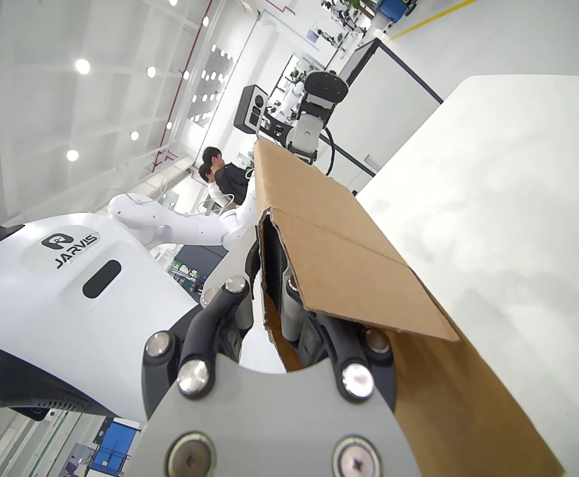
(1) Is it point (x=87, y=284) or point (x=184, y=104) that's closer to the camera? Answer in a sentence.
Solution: I'd say point (x=87, y=284).
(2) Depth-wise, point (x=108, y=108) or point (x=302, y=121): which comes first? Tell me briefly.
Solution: Point (x=302, y=121), it seems.
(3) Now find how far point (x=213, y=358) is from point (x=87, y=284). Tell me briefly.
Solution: Best guess: 0.34m.
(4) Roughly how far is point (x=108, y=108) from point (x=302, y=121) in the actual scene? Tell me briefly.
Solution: Roughly 5.40m.
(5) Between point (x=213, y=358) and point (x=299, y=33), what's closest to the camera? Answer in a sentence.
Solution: Point (x=213, y=358) is nearer.
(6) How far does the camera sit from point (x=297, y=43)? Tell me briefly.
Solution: Close to 5.32m.
